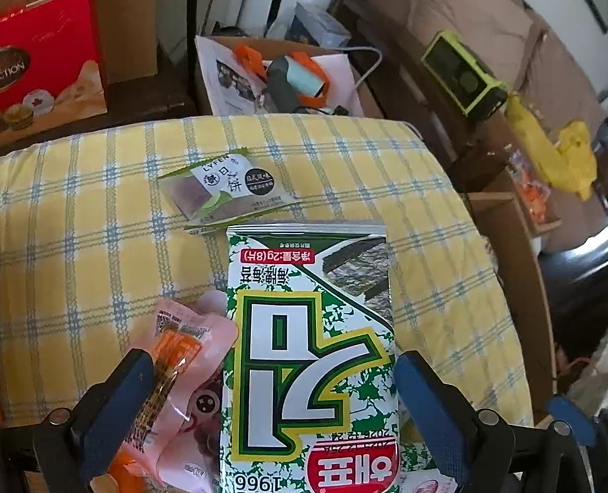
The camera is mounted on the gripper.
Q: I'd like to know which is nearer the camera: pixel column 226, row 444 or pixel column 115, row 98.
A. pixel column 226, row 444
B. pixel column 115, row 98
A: A. pixel column 226, row 444
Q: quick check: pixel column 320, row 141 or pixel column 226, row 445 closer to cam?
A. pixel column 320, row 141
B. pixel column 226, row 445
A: B. pixel column 226, row 445
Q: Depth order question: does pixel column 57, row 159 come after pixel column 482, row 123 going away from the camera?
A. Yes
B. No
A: B. No
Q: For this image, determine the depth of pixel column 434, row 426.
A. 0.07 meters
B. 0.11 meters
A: A. 0.07 meters
